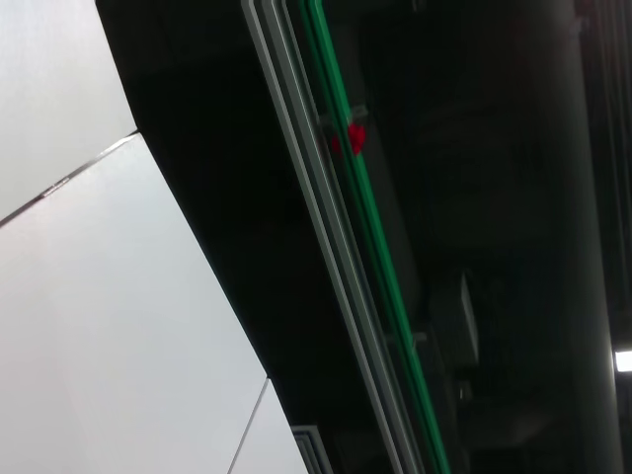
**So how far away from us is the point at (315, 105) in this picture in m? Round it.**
2.0

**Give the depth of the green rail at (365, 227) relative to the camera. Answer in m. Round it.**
2.2

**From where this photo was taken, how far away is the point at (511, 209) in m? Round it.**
2.3

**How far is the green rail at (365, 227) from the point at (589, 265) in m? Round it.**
0.9

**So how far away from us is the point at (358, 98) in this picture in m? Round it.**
2.3

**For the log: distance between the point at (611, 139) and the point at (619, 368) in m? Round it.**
1.0

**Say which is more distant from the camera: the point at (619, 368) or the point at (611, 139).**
point at (619, 368)

